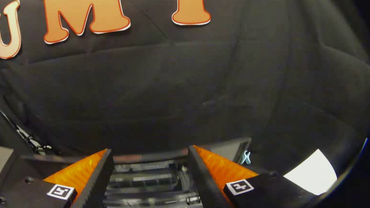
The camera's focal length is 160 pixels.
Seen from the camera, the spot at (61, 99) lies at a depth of 0.613 metres.
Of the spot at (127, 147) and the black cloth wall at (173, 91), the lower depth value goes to the black cloth wall at (173, 91).
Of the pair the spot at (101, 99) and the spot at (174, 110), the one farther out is the spot at (174, 110).
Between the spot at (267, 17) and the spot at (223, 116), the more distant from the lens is the spot at (223, 116).
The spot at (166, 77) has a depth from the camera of 0.659 metres.
